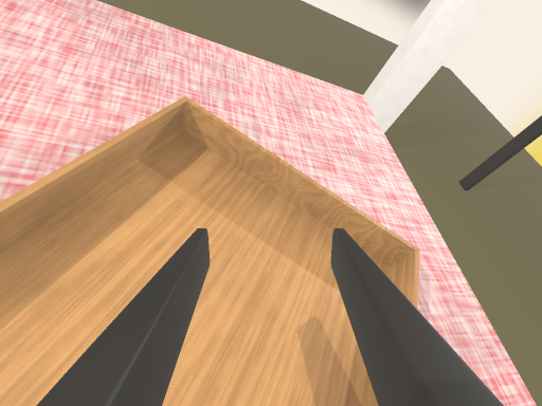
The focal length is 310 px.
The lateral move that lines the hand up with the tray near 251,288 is 0.012 metres to the left.
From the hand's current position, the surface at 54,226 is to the left.
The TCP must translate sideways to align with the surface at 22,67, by 0.194 metres to the left.
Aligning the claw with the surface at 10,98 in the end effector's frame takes 0.184 metres to the left and 0.057 metres up.
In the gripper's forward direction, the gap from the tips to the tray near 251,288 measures 0.059 metres.
